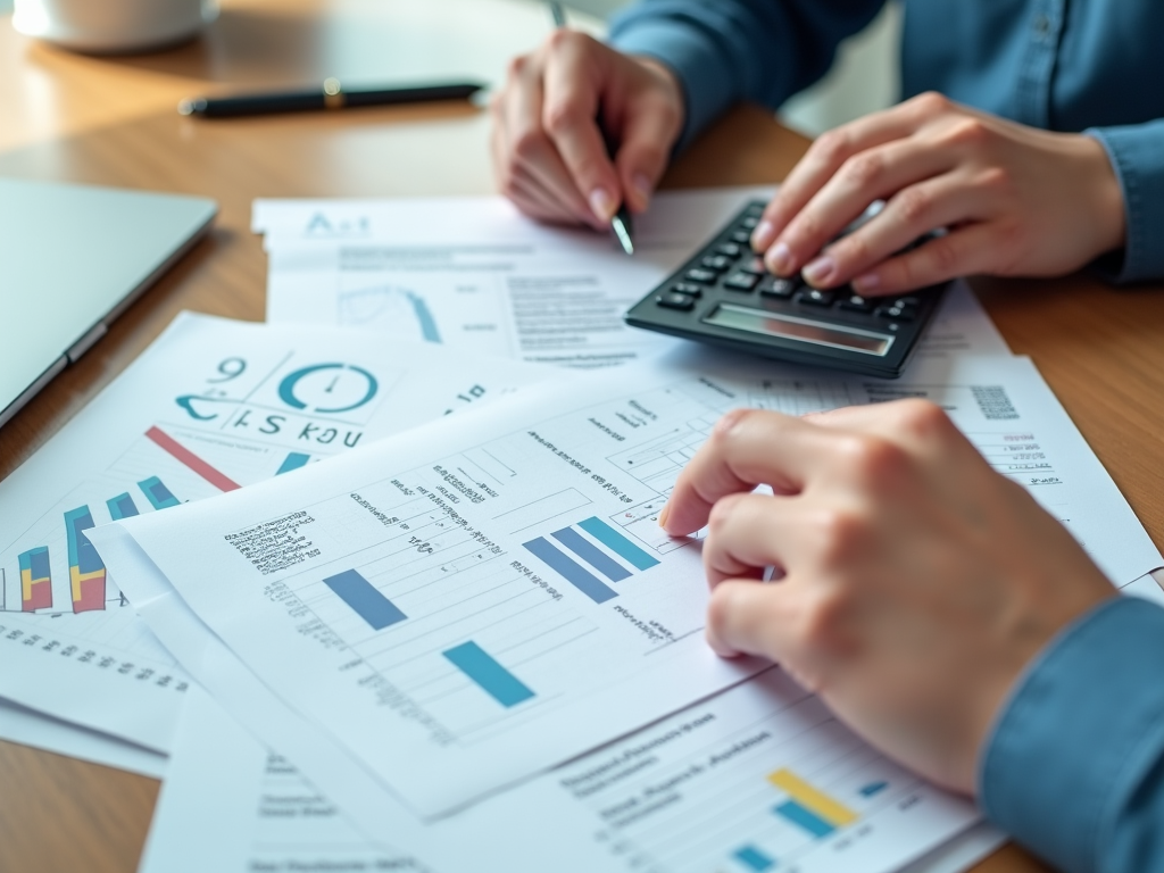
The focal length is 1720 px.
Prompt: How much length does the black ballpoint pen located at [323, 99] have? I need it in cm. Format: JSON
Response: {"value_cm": 13.6}

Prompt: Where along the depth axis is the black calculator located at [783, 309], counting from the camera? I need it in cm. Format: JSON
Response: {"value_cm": 60.9}

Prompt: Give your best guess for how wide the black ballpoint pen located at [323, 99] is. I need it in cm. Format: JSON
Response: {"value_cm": 1.3}

